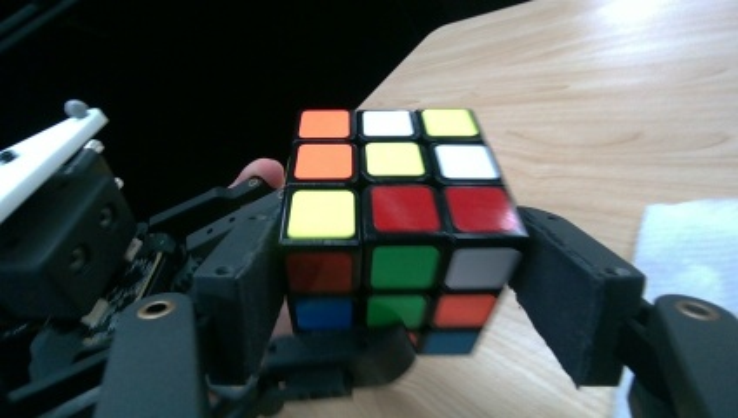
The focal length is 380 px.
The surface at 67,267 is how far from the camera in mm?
Approx. 115mm.
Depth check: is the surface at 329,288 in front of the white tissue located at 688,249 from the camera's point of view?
Yes.
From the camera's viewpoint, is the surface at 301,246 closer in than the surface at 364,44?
Yes.
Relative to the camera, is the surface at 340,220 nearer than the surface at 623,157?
Yes.
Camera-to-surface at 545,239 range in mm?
Approx. 80mm.
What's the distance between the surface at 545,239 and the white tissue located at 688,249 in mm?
Approx. 154mm.
